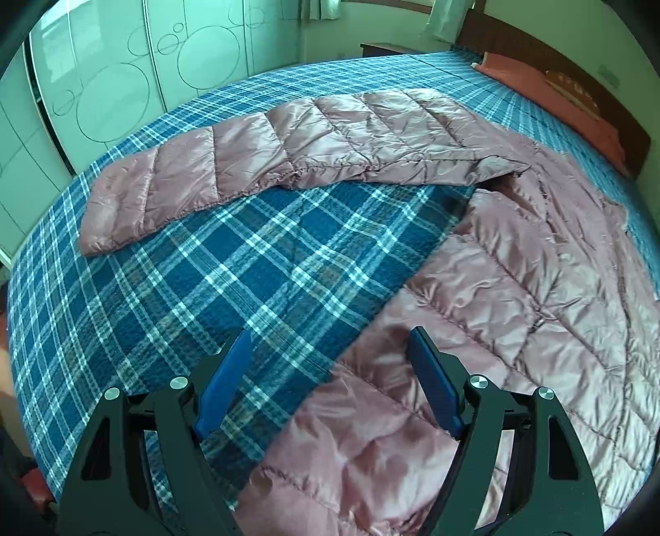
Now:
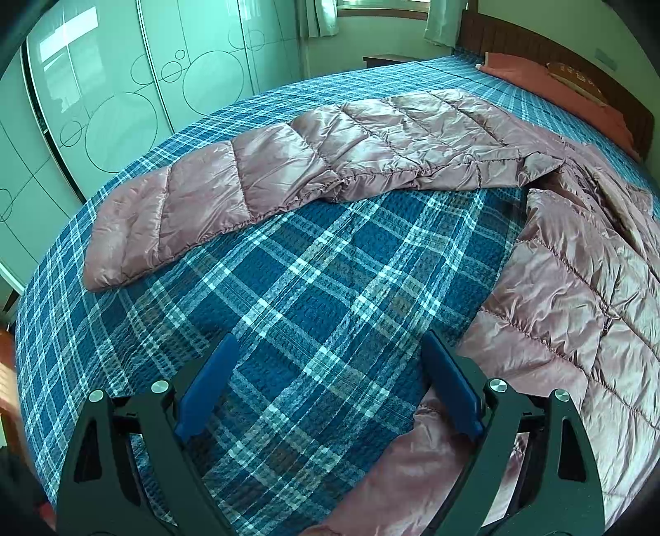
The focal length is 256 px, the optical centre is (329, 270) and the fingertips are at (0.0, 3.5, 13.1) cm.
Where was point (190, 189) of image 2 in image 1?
[173, 171]
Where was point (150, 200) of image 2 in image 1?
[139, 179]
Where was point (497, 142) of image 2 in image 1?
[456, 143]
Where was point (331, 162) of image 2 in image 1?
[292, 154]
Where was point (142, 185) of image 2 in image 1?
[132, 165]
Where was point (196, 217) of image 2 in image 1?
[176, 196]
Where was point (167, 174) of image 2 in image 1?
[154, 156]
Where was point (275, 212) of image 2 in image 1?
[239, 196]
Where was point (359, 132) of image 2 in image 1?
[323, 126]
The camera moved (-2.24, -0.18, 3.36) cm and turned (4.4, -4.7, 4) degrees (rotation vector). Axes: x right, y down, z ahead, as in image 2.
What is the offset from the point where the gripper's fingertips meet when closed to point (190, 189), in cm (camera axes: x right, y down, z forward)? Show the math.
Match in image 1: (173, 171)
Lens distortion: too large to triangulate
Depth by eye ≈ 17.3 cm
Right of the camera ≈ -11.0 cm
Down from the camera ≈ -6.4 cm
Offset = (right, down, depth) - fingertips = (-11.0, -6.4, 17.3) - (0.0, 3.5, 13.1) = (-11.0, -9.9, 4.2) cm
If I closed now, would that point be between the fingertips? no
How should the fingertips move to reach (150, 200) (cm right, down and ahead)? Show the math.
Match in image 1: (139, 179)
Lens distortion: too large to triangulate
Depth by eye ≈ 16.9 cm
Right of the camera ≈ -14.9 cm
Down from the camera ≈ -5.9 cm
Offset = (right, down, depth) - fingertips = (-14.9, -5.9, 16.9) - (0.0, 3.5, 13.1) = (-14.9, -9.4, 3.8) cm
If I closed now, would that point be between the fingertips? no
